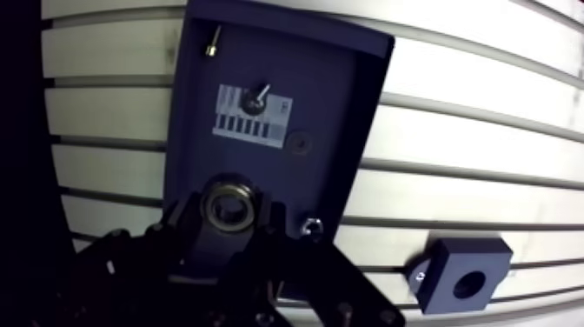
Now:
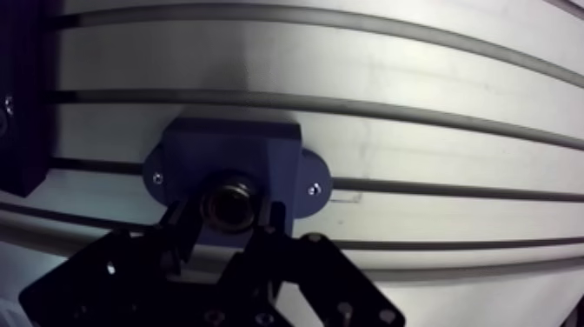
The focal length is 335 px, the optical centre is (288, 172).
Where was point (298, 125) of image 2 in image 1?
[503, 239]
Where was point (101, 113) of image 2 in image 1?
[385, 234]
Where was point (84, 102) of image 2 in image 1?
[370, 225]
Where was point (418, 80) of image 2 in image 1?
[557, 209]
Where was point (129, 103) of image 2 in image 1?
[409, 228]
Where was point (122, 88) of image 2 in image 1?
[409, 218]
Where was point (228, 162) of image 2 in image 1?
[478, 267]
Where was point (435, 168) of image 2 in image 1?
[552, 253]
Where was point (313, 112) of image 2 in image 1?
[509, 231]
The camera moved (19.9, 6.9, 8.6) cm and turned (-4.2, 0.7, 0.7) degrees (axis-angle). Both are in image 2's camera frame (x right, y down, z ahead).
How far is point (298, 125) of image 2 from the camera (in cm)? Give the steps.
In image 1: (503, 239)
Lens distortion: too large to triangulate
Estimated depth: about 19.0 cm
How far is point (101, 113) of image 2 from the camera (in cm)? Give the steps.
In image 1: (385, 234)
Lens distortion: too large to triangulate
Estimated depth: about 18.8 cm
